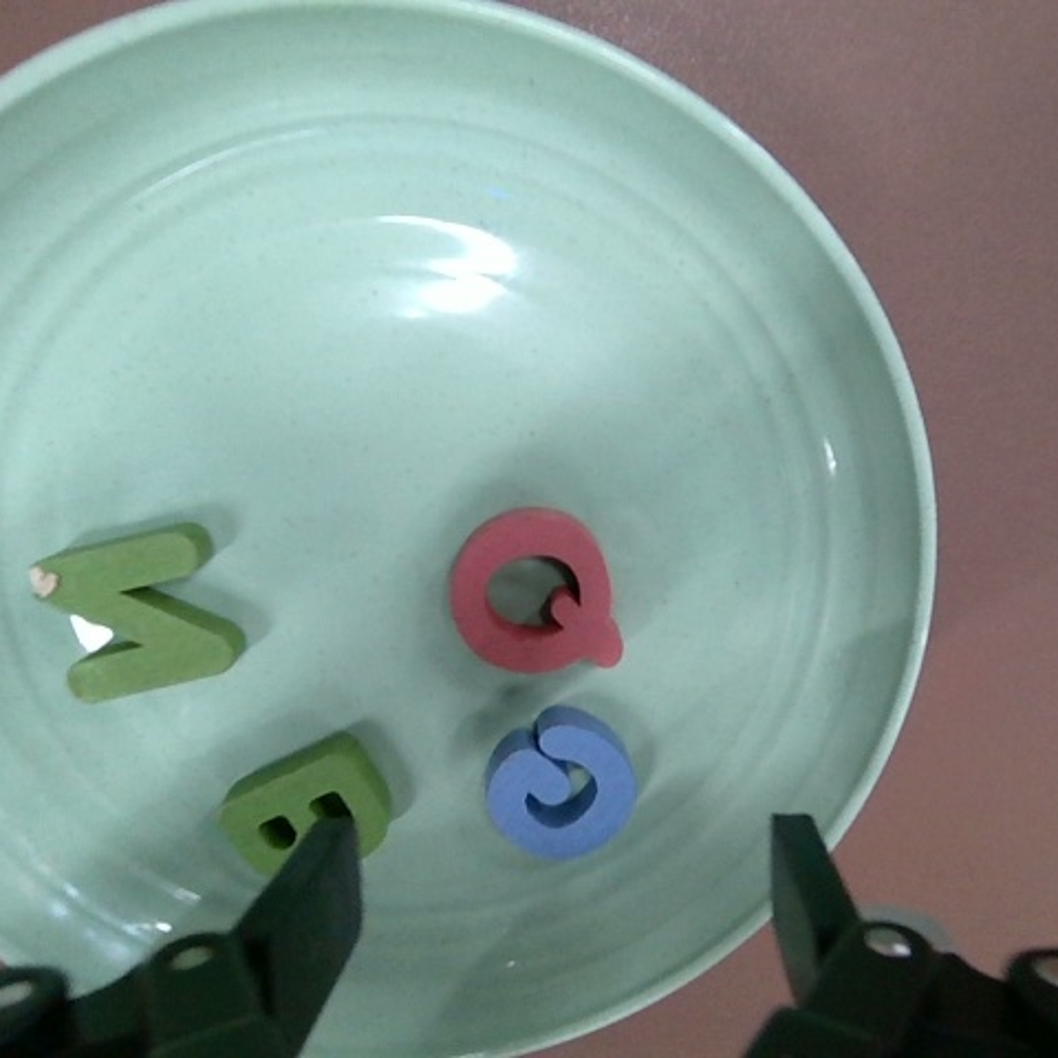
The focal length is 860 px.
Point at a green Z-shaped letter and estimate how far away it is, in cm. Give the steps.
Position in the image: (166, 644)
Opposite edges: (122, 539), (156, 688)
Span in pixels = √((156 - 122)² + (688 - 539)²) = 153 px
Real span ≈ 3.0 cm
Depth = focal length × real span / span in pixels = 860 × 3.0 / 153 = 16.9 cm
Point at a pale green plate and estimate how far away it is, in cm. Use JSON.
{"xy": [333, 285], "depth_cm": 15.7}
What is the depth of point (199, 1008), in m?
0.10
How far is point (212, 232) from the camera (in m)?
0.15
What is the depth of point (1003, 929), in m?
0.22
